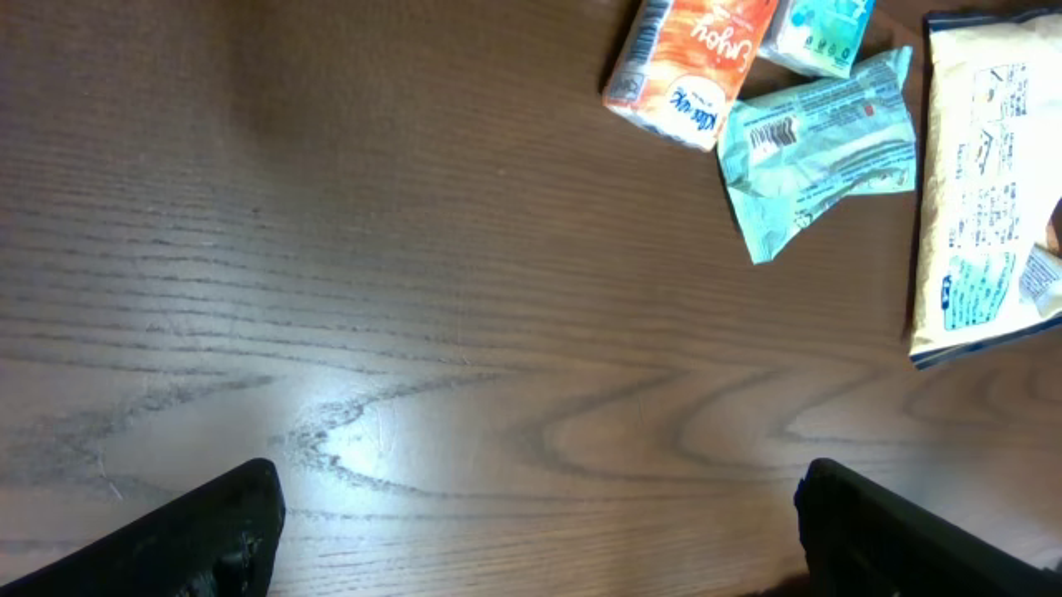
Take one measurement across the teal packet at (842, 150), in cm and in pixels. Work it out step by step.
True size ≈ 10.0 cm
Edges: (728, 189), (912, 128)
Size in the image = √((912 - 728)² + (189 - 128)²) = 194 px
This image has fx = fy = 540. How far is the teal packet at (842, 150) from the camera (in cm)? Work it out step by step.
Distance from the camera = focal length · true size / size in the image = 540 · 10.0 / 194 = 27.8 cm
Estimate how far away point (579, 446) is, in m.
0.309
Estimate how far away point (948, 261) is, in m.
0.366
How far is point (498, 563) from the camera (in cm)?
31.4
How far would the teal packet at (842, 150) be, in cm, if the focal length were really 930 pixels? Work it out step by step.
Distance from the camera = focal length · true size / size in the image = 930 · 10.0 / 194 = 47.9 cm
